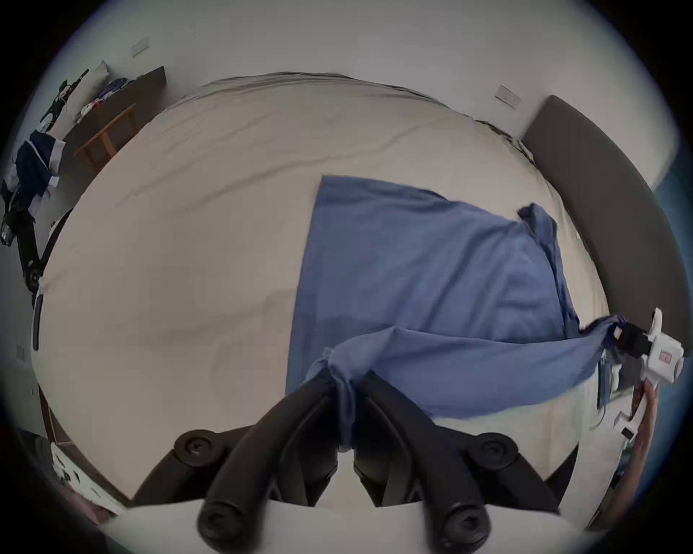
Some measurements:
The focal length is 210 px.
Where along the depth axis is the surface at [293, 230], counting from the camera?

The depth is 10.1 inches.

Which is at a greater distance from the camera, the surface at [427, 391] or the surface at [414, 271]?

The more distant is the surface at [414, 271].

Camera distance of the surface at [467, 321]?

9.4 inches or so.

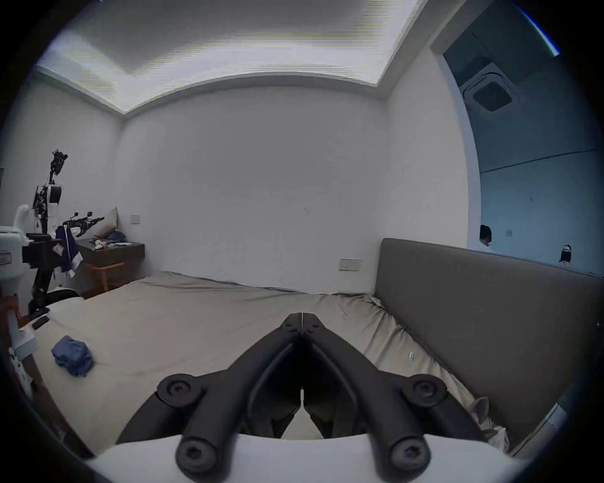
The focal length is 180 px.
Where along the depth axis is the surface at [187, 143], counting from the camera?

The depth is 51.8 inches.

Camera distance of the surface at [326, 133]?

52.1 inches or so.

